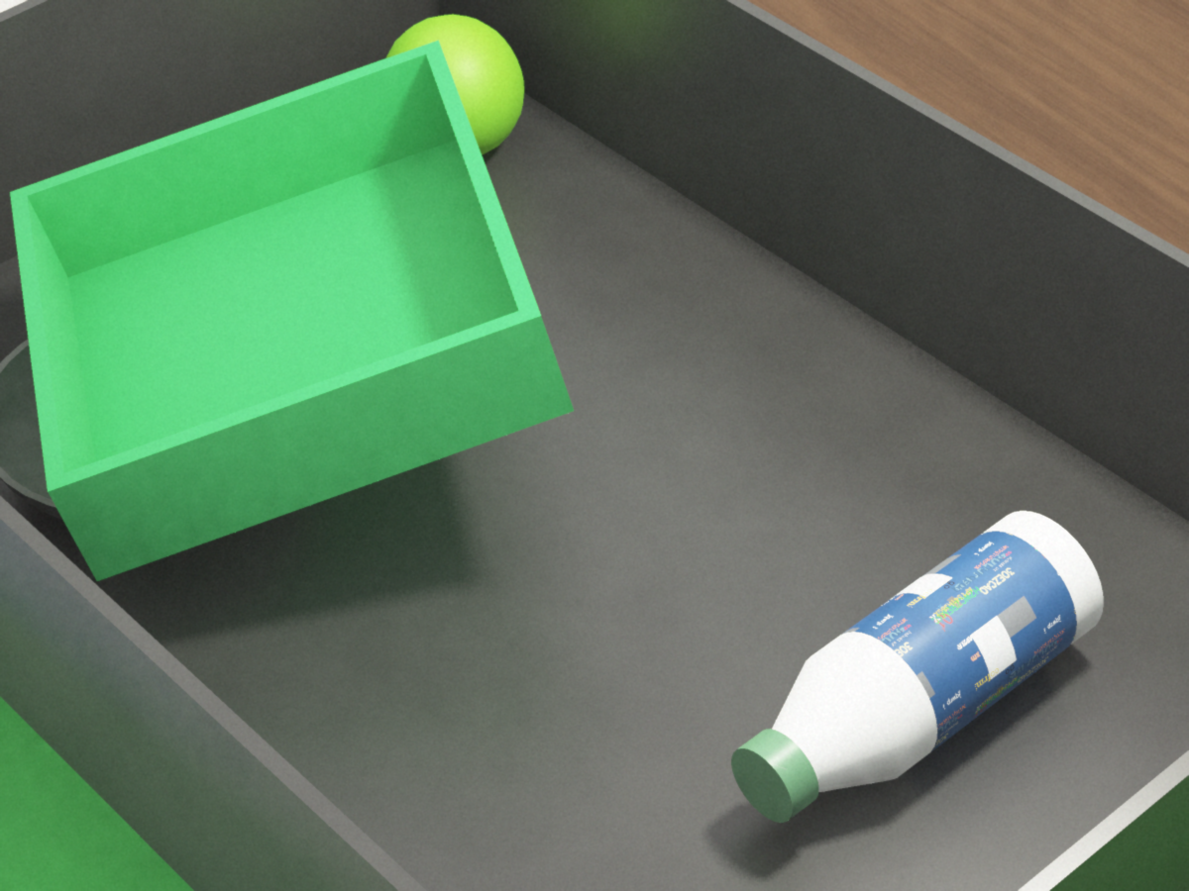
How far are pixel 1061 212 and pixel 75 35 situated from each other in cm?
43.0

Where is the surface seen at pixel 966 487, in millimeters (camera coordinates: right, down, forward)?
(149, 17, 1062)

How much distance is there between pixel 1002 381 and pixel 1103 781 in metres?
0.206

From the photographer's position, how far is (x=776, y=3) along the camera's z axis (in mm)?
2644

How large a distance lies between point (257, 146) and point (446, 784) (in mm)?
294

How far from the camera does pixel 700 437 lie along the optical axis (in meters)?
1.086

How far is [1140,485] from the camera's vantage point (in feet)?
3.469

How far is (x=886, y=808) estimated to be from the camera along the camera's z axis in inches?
37.10

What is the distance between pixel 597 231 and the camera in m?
1.187

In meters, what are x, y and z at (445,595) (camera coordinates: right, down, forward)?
(-0.058, 0.058, 1.023)

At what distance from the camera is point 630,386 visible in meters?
1.110

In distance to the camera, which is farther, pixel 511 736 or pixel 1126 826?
pixel 511 736

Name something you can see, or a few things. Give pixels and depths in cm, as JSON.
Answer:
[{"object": "tray", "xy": [271, 308], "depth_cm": 106.0}]

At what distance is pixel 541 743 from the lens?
3.173ft

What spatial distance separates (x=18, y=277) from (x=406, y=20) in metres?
0.235

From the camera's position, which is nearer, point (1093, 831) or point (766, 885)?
point (1093, 831)

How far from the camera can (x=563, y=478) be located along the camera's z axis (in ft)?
3.509

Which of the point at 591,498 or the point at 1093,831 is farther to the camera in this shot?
the point at 591,498
